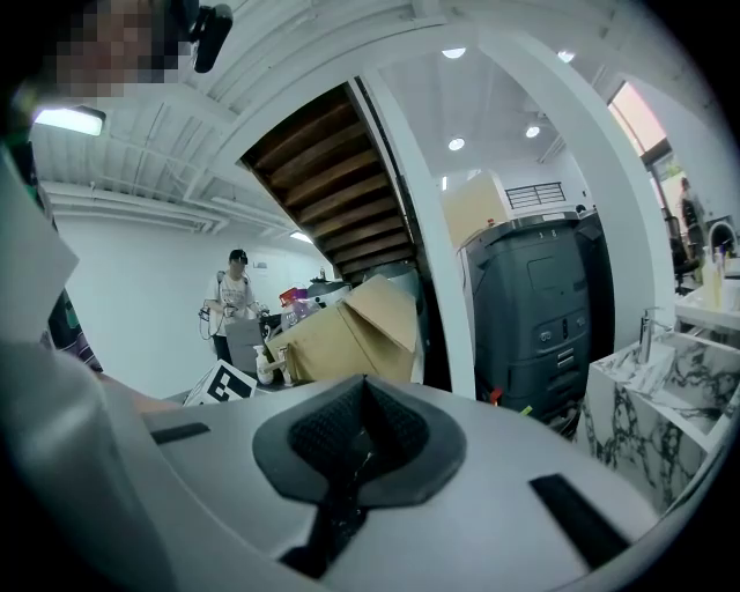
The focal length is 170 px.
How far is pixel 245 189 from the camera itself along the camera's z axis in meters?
1.699

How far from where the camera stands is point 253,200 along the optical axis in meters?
2.121

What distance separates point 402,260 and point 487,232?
1.924m

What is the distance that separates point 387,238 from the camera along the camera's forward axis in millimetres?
2375

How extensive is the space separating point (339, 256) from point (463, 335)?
2.329m

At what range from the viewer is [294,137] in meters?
1.210

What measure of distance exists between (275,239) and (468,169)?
6013 mm

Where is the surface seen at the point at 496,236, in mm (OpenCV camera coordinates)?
(525, -226, 605)

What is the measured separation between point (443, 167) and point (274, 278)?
19.171 feet

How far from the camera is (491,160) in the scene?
413.4cm

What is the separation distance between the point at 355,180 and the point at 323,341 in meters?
1.774

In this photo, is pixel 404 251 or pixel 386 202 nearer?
pixel 386 202

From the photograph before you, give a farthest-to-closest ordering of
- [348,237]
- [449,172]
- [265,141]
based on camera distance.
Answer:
[449,172] > [348,237] > [265,141]

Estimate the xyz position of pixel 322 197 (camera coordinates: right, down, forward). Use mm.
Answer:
(-540, -1103, 1863)

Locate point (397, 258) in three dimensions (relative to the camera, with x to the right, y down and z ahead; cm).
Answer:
(42.7, -49.2, 254.5)

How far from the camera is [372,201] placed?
6.296ft

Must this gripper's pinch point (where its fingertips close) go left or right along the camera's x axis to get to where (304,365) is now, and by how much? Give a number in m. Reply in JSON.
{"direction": "left", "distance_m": 0.256}

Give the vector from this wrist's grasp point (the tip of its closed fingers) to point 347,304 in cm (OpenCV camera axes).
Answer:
(-5.6, -1.3, 42.0)

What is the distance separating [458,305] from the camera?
2.074ft

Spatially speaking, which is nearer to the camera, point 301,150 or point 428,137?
point 301,150

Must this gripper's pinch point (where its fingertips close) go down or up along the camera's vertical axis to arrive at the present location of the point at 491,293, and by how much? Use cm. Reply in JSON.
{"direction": "up", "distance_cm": 4.6}

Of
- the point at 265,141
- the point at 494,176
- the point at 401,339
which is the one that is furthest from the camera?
the point at 494,176

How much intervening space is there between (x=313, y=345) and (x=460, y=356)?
57.7 cm

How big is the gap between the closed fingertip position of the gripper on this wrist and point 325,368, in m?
0.583

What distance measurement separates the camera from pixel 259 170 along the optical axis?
147.7cm

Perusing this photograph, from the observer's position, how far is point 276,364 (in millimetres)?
594

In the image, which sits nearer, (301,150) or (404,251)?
(301,150)
